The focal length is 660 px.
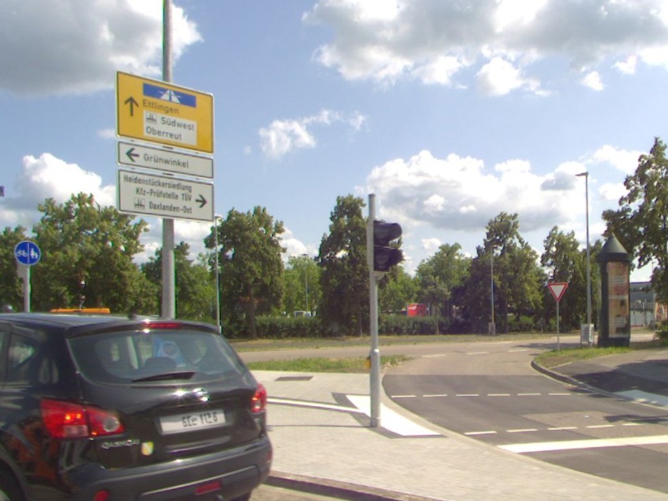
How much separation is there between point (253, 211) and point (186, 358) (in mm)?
45779

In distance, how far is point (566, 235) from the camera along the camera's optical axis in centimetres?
7489

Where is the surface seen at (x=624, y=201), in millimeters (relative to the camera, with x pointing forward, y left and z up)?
(37297, -17197, 2878)

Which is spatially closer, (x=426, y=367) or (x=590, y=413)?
(x=590, y=413)

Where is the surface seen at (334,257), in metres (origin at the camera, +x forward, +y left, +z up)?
(55.30, -0.10, -0.55)

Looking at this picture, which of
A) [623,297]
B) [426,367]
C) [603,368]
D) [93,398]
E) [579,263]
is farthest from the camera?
[579,263]

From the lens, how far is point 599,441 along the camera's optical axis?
8.41 metres

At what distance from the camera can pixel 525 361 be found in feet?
81.3

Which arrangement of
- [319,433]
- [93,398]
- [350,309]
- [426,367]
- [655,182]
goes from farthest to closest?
[350,309], [655,182], [426,367], [319,433], [93,398]

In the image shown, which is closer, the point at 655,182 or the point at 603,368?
the point at 603,368

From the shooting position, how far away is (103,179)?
13400 millimetres

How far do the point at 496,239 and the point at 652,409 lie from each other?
60.7 m

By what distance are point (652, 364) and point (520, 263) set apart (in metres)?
49.2

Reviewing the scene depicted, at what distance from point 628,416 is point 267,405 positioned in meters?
8.30

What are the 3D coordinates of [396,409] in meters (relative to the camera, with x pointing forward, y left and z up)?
(11.89, -1.16, -2.82)

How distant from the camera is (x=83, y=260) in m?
44.0

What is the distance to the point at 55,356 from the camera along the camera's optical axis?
4141 mm

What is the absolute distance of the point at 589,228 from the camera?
32.1 metres

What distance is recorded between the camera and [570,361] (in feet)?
72.0

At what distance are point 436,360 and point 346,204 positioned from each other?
105 feet

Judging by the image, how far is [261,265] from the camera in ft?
164

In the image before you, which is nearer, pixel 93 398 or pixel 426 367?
pixel 93 398

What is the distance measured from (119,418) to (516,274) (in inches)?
2663
